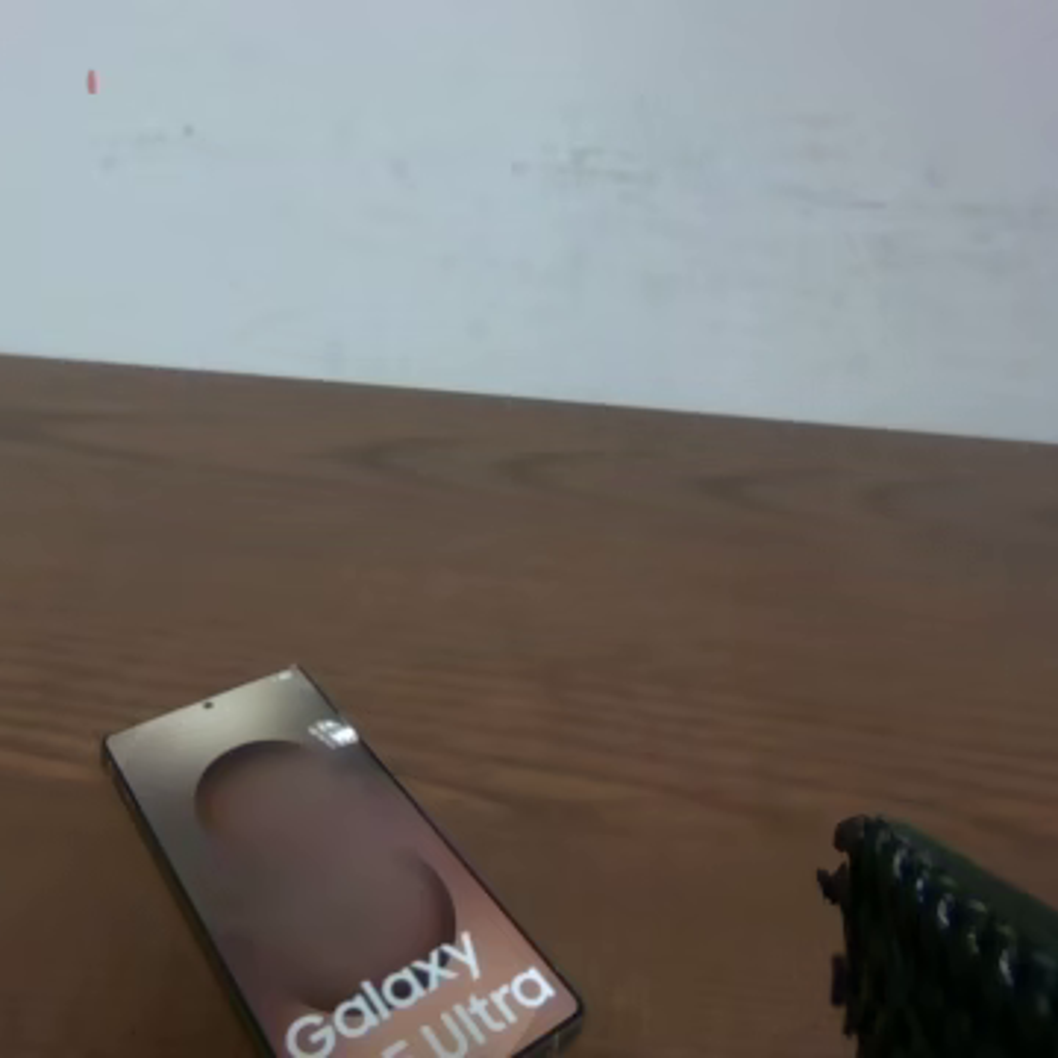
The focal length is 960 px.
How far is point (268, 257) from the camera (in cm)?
57.3
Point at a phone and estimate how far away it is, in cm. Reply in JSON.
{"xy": [380, 965], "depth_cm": 25.7}
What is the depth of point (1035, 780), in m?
0.35
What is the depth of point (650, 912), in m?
0.29
